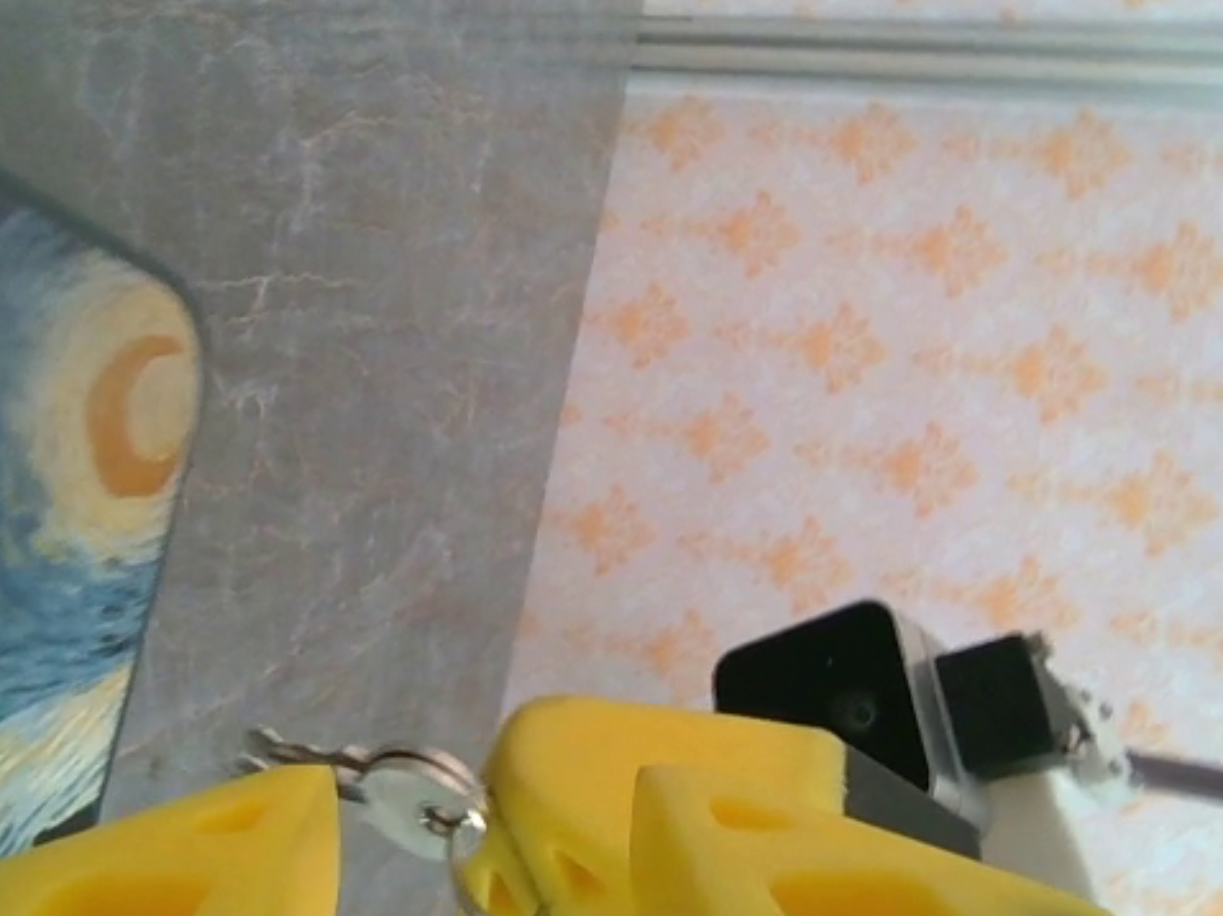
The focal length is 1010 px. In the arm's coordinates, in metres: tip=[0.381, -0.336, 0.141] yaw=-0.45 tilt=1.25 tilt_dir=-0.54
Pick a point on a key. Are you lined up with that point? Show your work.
Key: at (410, 797)
Spot straight below the gripper: (36, 692)
Error right in the picture ≈ 0.007 m
Error up in the picture ≈ -0.010 m
Picture right, in the arm's axes = (cos(yaw), sin(yaw)) = (cos(-0.45), sin(-0.45)) = (0.900, -0.435)
Picture up, in the arm's axes = (-sin(yaw), cos(yaw)) = (0.435, 0.900)
Move = error right * picture right + error up * picture up = 0.007 * (0.900, -0.435) + (-0.010) * (0.435, 0.900) = (0.002, -0.012) m
Goal = tip + move = (0.381, -0.336) + (0.002, -0.012) = (0.383, -0.348) m
Distance to move = sqrt(0.002^2 + (-0.012)^2) = 0.012 m
Lined up (within 0.02 m)? 0.012 < 0.02, so yes
